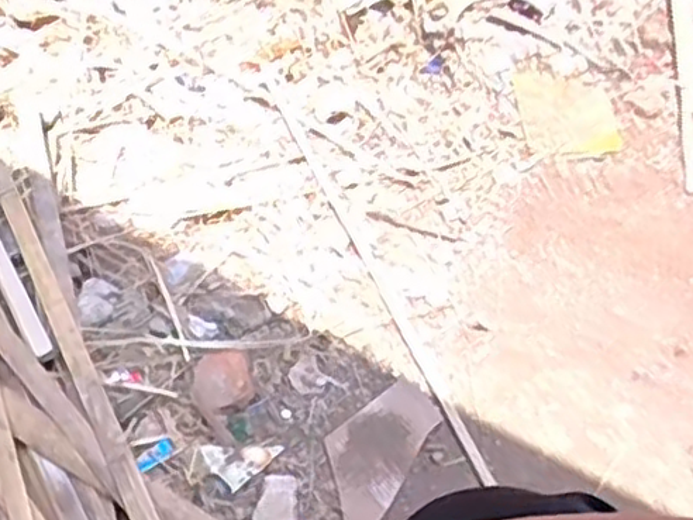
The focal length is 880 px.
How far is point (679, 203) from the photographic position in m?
1.130

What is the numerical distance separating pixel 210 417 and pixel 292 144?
0.399 metres

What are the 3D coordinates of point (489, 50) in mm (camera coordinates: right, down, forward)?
(197, -292, 1275)

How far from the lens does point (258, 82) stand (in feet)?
3.853

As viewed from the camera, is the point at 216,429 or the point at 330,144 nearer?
the point at 216,429

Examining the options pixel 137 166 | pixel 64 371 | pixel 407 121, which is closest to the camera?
pixel 64 371

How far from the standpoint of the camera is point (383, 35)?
124.0cm

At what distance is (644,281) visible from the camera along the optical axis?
1.047 meters

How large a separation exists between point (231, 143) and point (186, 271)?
212 mm

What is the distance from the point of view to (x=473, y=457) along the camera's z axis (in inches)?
34.86

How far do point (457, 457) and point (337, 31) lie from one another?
63.8cm

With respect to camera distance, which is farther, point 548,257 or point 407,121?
point 407,121

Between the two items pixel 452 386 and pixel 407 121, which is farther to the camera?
pixel 407 121

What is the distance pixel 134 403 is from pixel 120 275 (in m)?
0.155

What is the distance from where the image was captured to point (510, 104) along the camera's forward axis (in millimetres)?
1235

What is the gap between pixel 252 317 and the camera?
37.29 inches

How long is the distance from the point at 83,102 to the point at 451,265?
512mm

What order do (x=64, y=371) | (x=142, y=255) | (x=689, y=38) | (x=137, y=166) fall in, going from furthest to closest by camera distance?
(x=689, y=38), (x=137, y=166), (x=142, y=255), (x=64, y=371)

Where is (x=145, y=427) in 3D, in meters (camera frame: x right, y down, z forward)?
(-0.203, 0.169, 0.864)

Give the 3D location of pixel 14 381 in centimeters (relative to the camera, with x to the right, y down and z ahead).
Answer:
(-32.7, 11.9, 83.3)

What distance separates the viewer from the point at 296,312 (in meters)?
0.962

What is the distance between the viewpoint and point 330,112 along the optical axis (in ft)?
3.809

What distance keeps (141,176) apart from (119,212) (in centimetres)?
6.3
